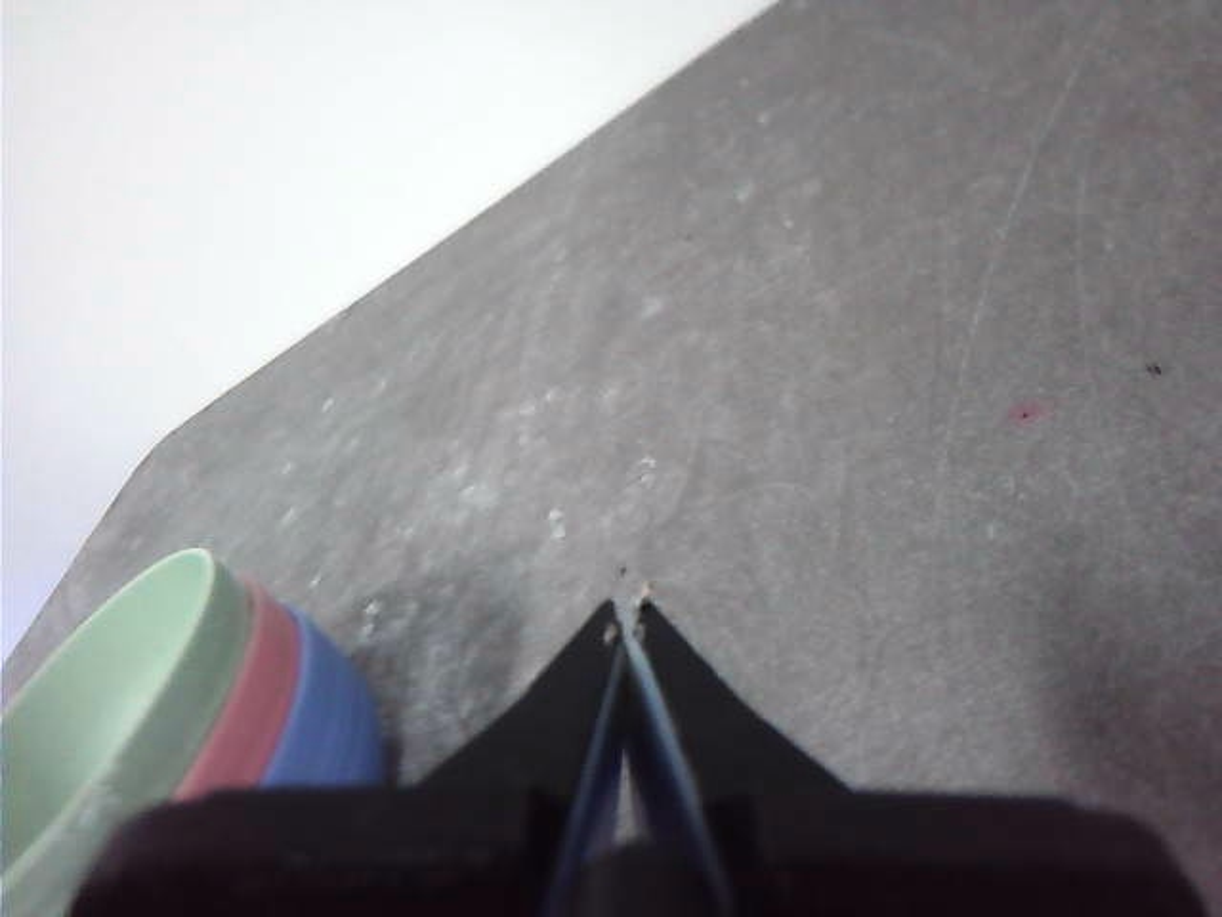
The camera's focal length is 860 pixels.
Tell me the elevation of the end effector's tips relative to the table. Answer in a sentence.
The drop is 125 mm.

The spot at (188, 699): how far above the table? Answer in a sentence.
It's 106 mm up.

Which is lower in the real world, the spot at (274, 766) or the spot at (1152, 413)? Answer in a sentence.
It's the spot at (1152, 413).

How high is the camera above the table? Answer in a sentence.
It's 212 mm up.

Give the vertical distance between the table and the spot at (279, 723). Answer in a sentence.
It's 78 mm up.

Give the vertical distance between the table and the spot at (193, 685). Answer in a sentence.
Its height is 107 mm.

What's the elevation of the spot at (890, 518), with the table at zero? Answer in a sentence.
It's 0 mm up.

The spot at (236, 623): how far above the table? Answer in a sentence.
Its height is 101 mm.

